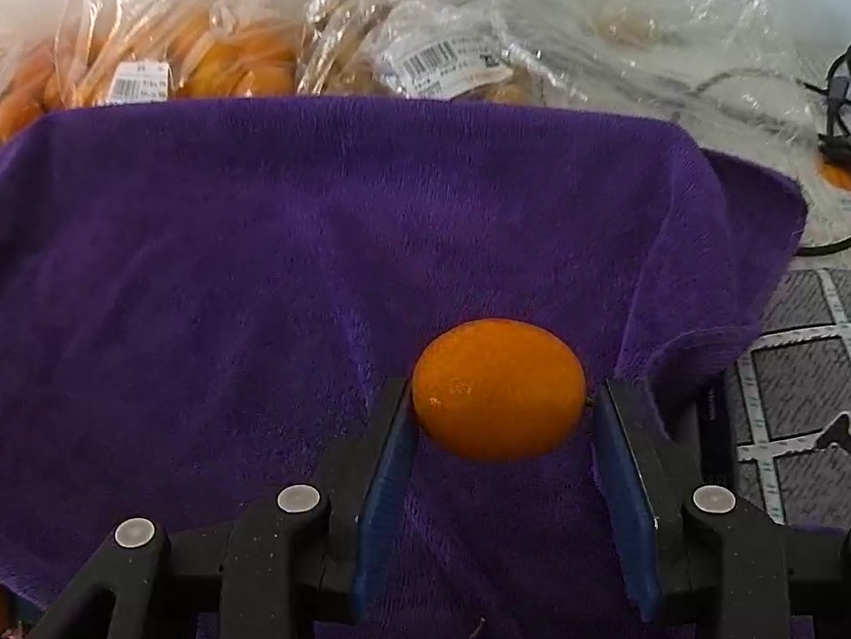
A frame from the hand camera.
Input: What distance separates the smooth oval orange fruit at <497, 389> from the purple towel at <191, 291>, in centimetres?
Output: 15.0 centimetres
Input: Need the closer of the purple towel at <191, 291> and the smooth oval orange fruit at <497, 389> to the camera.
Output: the smooth oval orange fruit
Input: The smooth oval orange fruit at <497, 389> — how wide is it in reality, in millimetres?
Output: 35 millimetres
